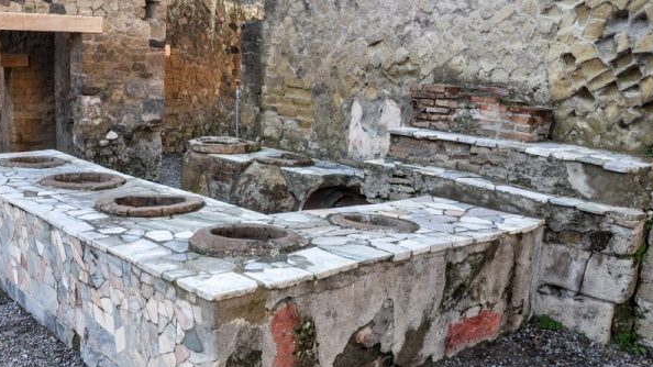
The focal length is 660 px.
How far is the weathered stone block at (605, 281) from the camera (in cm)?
392.4
